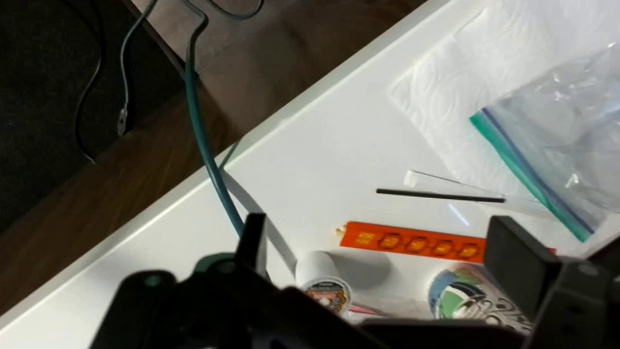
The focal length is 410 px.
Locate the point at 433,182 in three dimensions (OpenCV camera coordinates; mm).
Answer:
(107, 7, 360)

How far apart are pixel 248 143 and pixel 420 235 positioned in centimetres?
17.8

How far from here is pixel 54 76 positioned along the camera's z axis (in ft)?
3.63

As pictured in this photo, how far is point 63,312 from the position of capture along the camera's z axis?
36.6 centimetres

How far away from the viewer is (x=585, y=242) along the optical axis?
0.42 meters

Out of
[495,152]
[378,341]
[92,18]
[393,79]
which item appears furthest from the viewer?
[92,18]

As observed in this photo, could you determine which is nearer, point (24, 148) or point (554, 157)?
point (554, 157)

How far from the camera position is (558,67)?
330mm

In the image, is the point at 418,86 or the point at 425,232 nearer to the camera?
the point at 418,86

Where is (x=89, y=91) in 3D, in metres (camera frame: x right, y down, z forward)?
(-0.616, -0.232, 1.135)

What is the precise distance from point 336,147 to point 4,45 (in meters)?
1.13

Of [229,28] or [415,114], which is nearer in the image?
[415,114]

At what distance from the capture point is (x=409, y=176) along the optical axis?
1.161ft

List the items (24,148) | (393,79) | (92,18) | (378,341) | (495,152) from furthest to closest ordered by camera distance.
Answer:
(24,148)
(92,18)
(495,152)
(393,79)
(378,341)

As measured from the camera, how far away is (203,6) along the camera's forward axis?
1.10m

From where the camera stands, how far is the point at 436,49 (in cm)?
31.0

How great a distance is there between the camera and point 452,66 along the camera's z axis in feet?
1.04

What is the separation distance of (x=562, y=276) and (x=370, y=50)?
23.6cm

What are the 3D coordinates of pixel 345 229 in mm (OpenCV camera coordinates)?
(32, 50, 365)

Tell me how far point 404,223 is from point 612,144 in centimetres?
19.0

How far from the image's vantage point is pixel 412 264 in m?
0.40

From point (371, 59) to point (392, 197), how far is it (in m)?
0.12

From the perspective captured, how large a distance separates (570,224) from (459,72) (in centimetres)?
18.3
